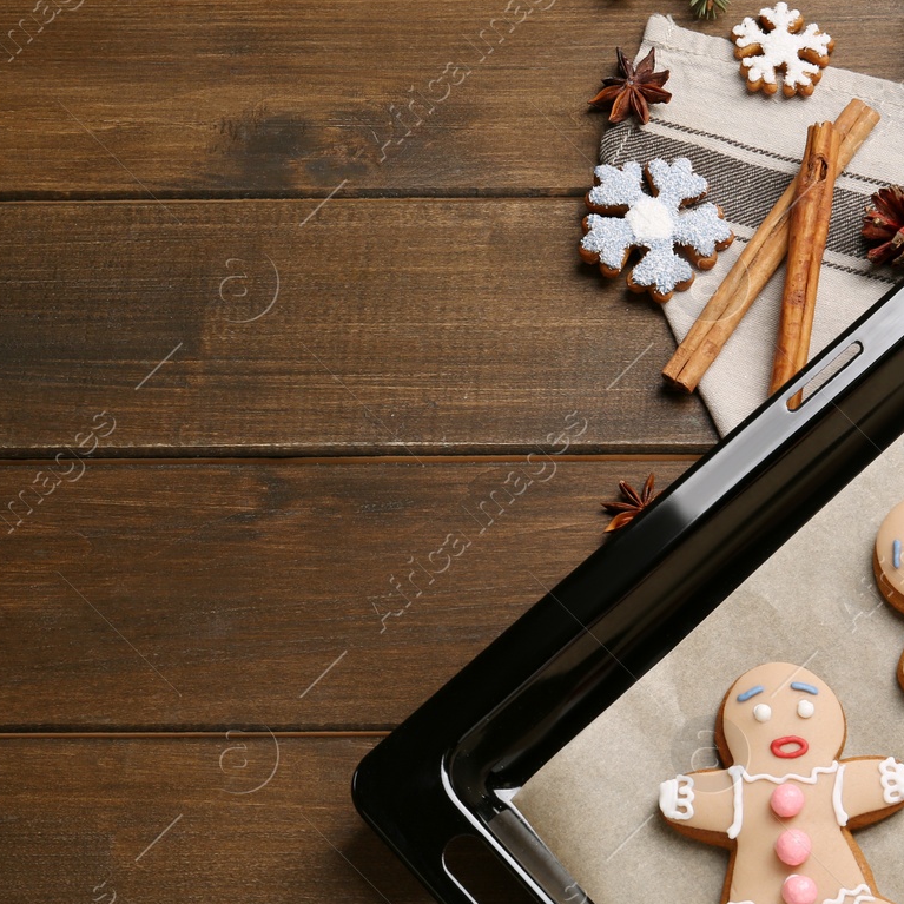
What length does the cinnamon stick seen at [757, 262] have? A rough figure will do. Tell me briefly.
Maybe 0.13m.
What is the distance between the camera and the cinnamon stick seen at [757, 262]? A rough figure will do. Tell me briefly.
The camera is 0.63m from the cinnamon stick seen at [757, 262].
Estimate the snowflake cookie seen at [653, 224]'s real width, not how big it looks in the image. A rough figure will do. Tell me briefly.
I'd put it at 0.06m.
